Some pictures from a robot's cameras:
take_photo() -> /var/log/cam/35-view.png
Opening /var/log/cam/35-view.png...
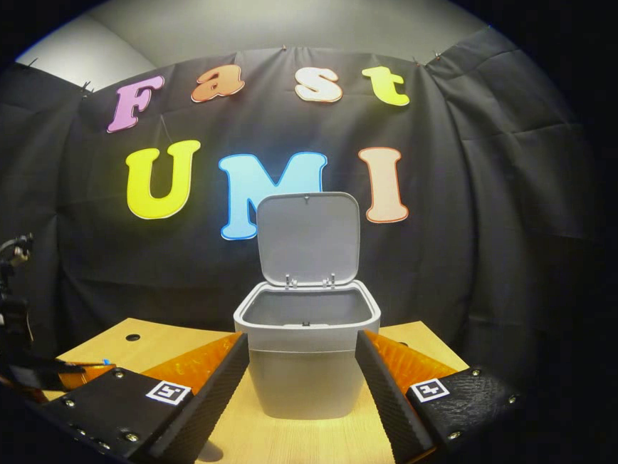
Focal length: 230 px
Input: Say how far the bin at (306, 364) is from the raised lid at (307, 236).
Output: It's about 26.4 centimeters.
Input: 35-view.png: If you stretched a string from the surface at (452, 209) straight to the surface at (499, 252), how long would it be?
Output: About 26.4 centimeters.
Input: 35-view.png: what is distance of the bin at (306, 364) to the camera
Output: The depth is 25.6 centimeters.
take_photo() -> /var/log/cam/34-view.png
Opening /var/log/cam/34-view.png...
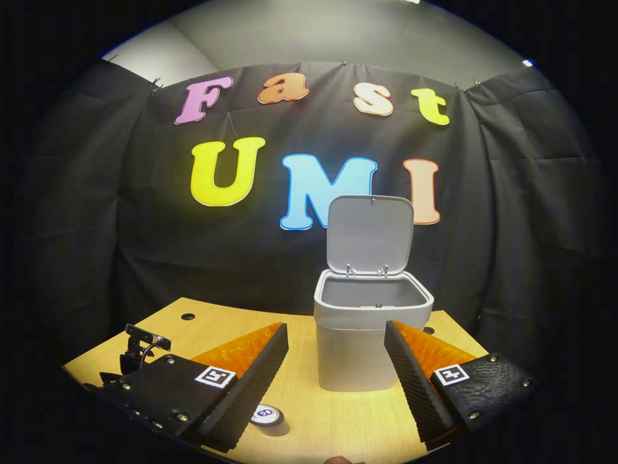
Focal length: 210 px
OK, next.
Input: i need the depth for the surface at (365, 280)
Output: 45.7 centimeters or so.
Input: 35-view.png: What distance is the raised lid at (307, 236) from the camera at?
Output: I'd say 43.8 centimeters.
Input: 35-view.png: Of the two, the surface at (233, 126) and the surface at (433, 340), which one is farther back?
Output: It's the surface at (233, 126).
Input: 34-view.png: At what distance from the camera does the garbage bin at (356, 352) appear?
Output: 28.3 centimeters, roughly.
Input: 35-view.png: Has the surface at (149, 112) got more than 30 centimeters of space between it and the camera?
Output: Yes
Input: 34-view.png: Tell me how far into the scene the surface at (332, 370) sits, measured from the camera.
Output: Approximately 30.2 centimeters.
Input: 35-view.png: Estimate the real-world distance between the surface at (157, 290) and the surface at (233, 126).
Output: About 70.1 centimeters apart.
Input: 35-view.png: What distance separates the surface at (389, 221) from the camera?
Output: Looks like 73.9 centimeters.
